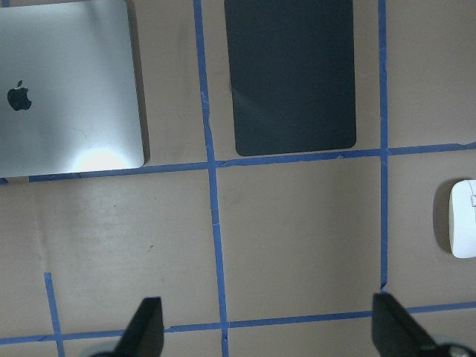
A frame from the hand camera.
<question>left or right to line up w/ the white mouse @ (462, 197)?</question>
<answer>right</answer>
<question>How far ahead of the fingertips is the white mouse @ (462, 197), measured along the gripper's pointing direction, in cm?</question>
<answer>30.9</answer>
